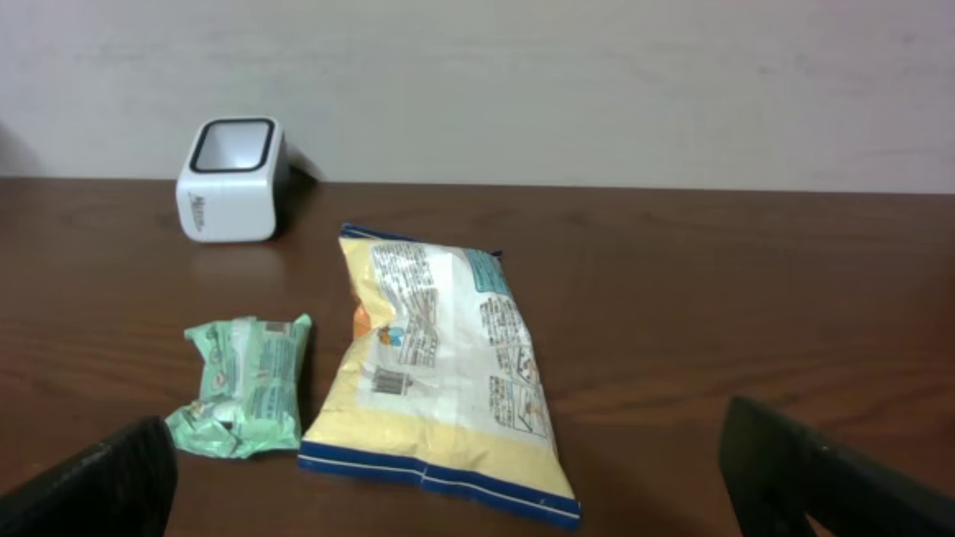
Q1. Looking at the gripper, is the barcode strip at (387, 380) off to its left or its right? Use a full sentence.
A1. For alignment with the barcode strip at (387, 380), the direction of travel is left.

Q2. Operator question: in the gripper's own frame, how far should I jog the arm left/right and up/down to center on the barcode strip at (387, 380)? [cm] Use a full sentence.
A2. It's 2.5 centimetres to the left and 9.3 centimetres down in the gripper's frame.

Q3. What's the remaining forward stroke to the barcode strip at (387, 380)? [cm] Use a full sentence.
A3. The approach depth from the fingertips to the barcode strip at (387, 380) is about 14.6 centimetres.

